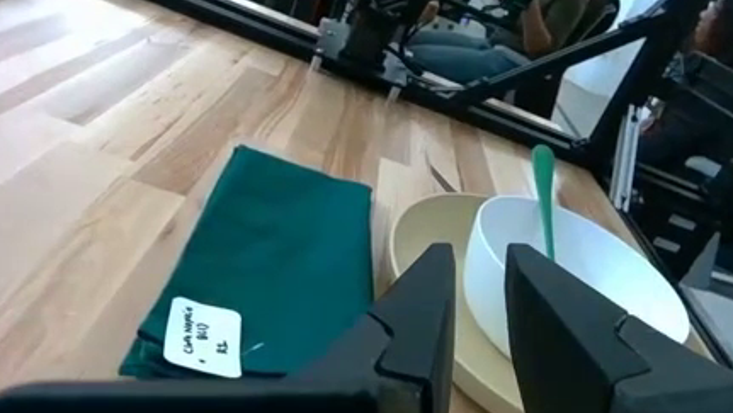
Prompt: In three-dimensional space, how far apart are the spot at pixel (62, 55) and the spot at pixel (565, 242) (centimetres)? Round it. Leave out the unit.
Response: 46

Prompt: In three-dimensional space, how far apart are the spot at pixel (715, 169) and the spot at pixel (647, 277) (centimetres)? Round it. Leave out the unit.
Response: 59

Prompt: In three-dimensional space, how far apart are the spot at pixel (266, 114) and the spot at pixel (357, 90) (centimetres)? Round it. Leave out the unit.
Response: 19

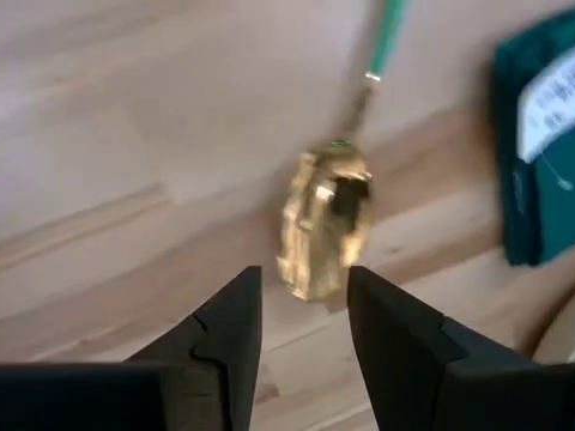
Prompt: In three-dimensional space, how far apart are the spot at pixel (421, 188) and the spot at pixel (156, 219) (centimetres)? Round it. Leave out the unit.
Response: 12

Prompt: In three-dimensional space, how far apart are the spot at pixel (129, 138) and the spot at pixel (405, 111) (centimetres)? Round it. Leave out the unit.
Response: 11

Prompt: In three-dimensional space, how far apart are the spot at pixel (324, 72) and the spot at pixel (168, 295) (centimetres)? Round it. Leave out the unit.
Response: 12

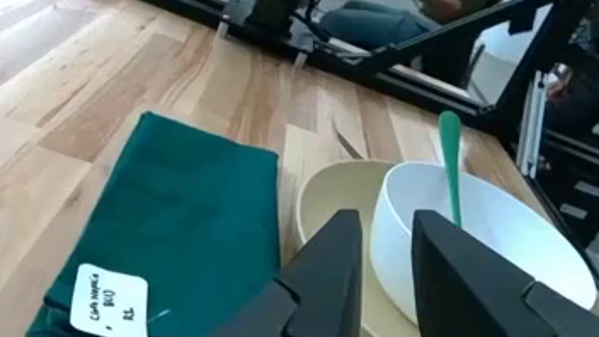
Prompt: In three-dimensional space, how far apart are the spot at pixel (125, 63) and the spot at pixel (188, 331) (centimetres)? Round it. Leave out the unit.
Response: 34

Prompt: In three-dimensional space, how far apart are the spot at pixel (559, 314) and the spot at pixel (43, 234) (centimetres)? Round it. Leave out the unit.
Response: 31

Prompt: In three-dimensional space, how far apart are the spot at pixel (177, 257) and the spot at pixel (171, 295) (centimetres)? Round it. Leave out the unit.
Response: 3

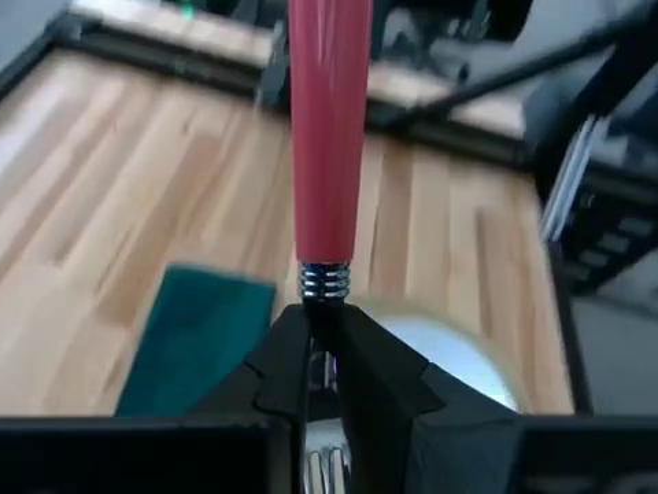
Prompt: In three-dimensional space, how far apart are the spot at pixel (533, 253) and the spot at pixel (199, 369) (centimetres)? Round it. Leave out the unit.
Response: 44

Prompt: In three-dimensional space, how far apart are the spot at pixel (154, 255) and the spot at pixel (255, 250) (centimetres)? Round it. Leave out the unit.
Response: 11

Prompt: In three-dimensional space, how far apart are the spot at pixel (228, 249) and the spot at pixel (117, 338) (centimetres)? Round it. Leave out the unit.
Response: 15

